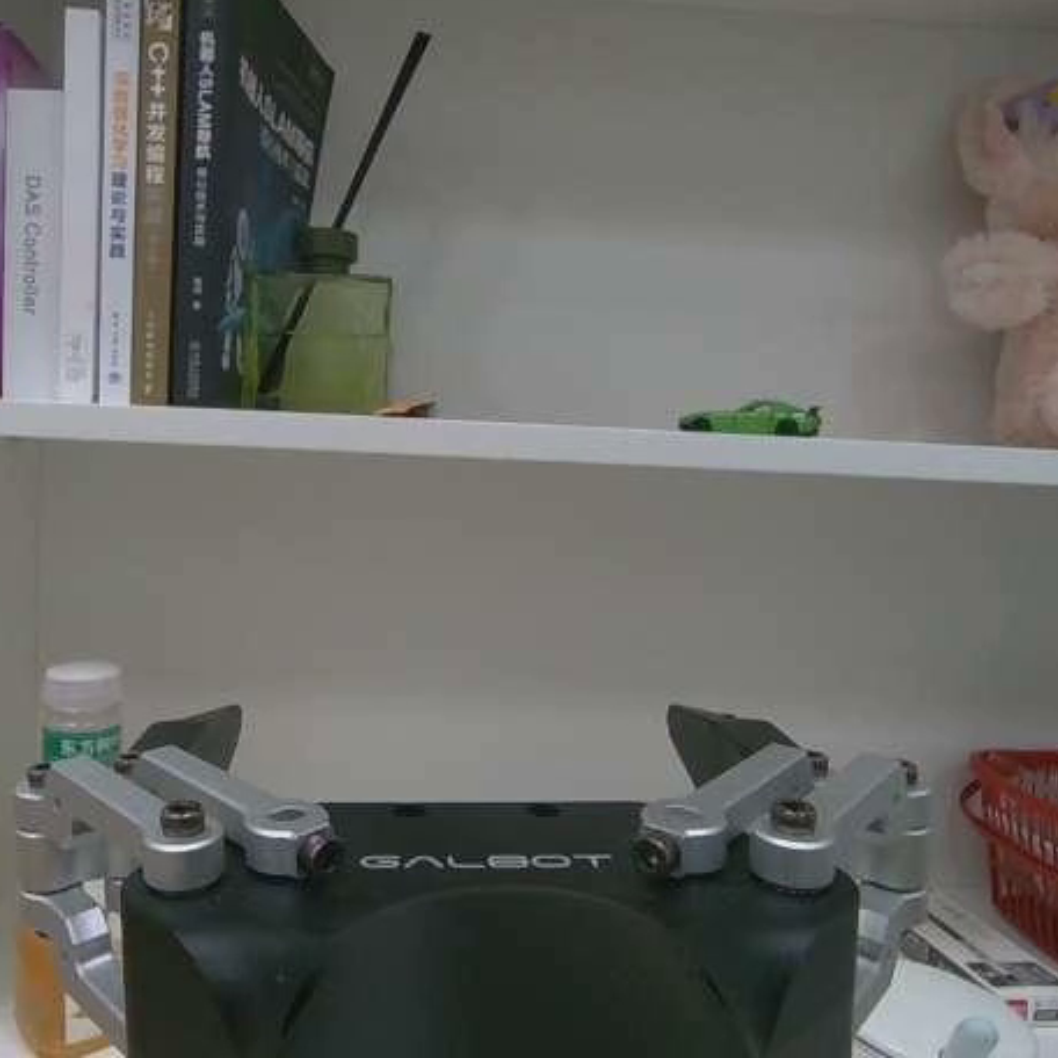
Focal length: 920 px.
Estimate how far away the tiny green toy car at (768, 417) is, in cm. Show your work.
Actual size ≈ 7.7 cm
Edge pixels: (688, 414), (822, 420)
Size in the image = √((822 - 688)² + (420 - 414)²) = 134 px
Depth = focal length · actual size / size in the image = 920 · 7.7 / 134 = 52.9 cm
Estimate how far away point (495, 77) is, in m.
0.671
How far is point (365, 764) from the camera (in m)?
0.708
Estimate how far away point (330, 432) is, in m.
0.443
